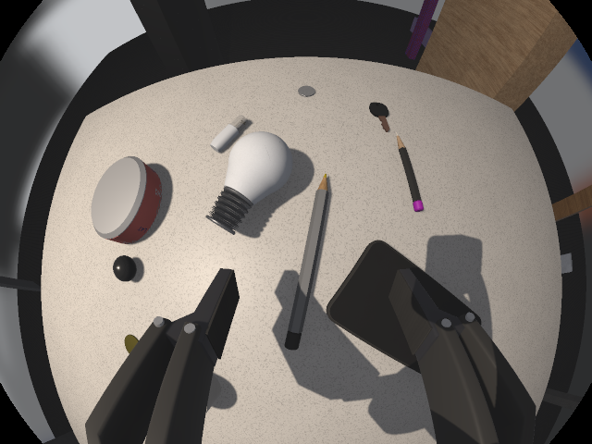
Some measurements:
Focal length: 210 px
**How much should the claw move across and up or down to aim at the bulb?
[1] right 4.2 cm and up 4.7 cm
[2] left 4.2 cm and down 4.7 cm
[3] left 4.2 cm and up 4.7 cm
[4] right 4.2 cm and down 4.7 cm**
[3] left 4.2 cm and up 4.7 cm

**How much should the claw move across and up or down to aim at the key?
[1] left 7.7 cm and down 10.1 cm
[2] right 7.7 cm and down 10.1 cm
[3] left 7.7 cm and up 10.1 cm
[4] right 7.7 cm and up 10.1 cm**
[4] right 7.7 cm and up 10.1 cm

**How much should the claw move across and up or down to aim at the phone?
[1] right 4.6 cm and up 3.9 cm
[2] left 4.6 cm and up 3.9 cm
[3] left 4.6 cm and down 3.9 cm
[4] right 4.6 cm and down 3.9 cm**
[4] right 4.6 cm and down 3.9 cm

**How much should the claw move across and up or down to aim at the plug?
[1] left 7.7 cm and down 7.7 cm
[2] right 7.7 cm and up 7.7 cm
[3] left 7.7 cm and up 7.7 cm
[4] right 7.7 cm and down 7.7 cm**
[3] left 7.7 cm and up 7.7 cm

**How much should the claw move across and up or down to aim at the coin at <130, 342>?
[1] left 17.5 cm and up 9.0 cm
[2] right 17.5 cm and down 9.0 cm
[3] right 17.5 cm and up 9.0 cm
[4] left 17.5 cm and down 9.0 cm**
[4] left 17.5 cm and down 9.0 cm

